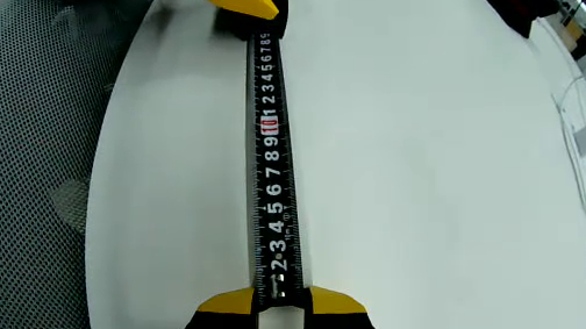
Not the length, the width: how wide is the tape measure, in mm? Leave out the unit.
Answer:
23
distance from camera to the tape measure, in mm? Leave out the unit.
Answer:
122
